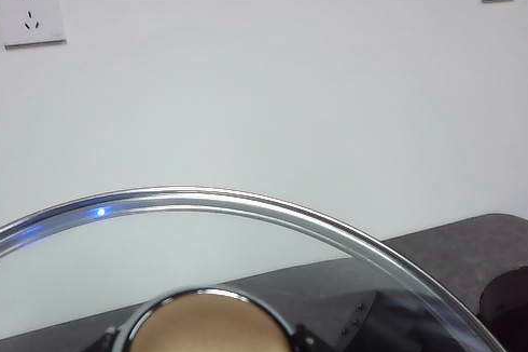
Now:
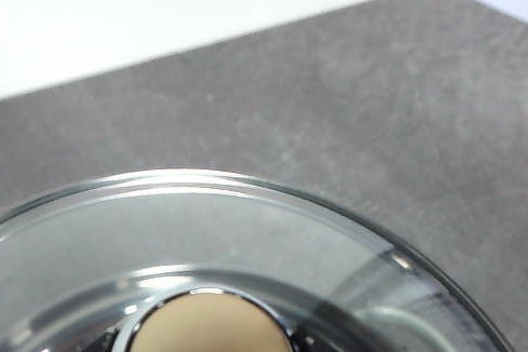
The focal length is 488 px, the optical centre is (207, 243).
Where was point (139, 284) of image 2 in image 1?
out of view
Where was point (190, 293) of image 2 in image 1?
moved
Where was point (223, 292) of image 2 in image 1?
moved
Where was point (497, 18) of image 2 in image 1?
out of view
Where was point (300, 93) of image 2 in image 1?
hidden
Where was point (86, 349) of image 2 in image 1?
on the gripper
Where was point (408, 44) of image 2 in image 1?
[477, 258]
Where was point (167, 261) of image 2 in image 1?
out of view
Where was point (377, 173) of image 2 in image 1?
out of view
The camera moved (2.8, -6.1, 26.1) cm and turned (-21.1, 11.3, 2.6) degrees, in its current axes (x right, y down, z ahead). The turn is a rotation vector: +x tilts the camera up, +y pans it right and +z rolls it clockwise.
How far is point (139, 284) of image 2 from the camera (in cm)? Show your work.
Same point in image 1: out of view, so can't triangulate
Depth: about 19.3 cm
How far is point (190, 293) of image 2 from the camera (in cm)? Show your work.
Same point in image 1: it moved, so can't triangulate
Depth: about 11.0 cm
